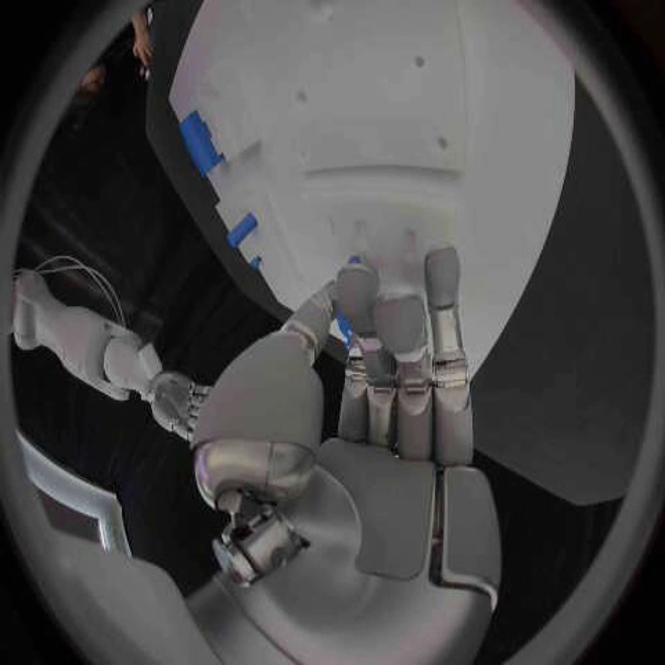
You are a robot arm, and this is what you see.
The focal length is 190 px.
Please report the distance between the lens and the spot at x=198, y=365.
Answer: 1017 mm.
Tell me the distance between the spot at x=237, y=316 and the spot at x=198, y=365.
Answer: 369 mm.
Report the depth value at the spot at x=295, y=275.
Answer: 244 mm.
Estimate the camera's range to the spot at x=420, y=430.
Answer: 75 mm.
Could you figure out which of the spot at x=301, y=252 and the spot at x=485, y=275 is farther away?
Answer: The spot at x=301, y=252.
